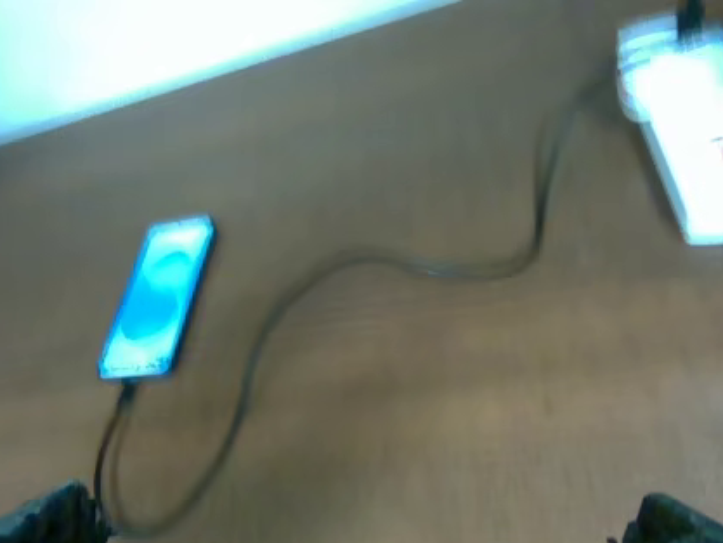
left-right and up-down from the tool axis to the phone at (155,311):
18.5 cm to the left; 13.0 cm down
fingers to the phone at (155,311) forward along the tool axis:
36.6 cm
